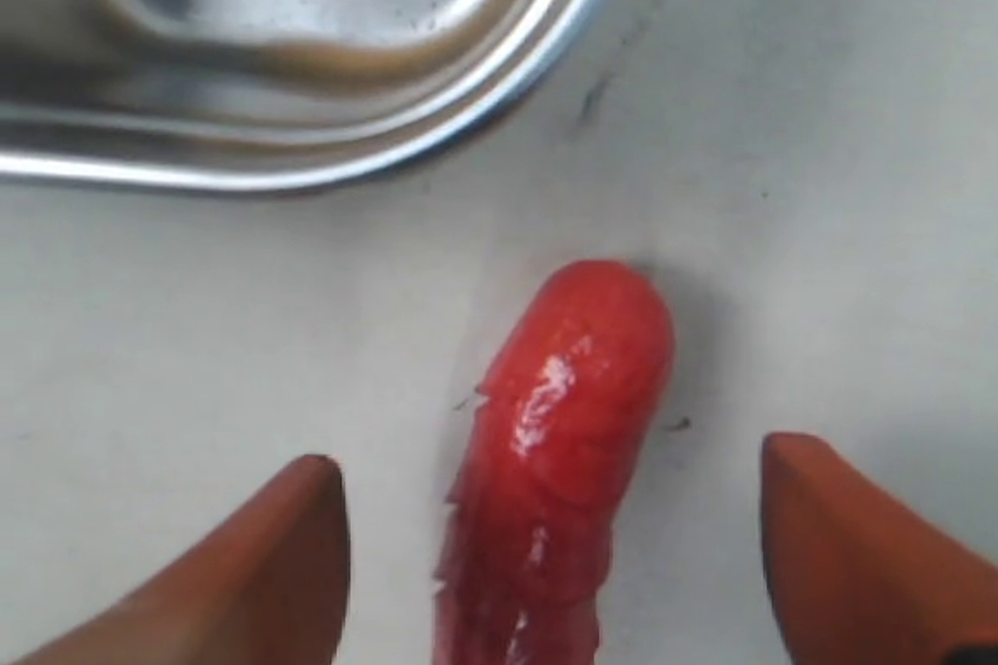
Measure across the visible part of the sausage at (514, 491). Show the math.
Real size ~ 2.5 cm
Endpoints: (458, 478), (614, 514)
Size in pixels = sqrt((614 - 458)**2 + (514 - 478)**2) = 160 px
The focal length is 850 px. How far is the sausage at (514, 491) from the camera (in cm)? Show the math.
Depth = focal length * real size / size in pixels = 850 * 2.5 / 160 = 13.3 cm
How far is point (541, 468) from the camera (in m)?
0.126
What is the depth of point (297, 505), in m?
0.100
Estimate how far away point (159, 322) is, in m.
0.148
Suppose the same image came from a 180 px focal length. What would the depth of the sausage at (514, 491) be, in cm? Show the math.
Depth = focal length * real size / size in pixels = 180 * 2.5 / 160 = 2.8 cm
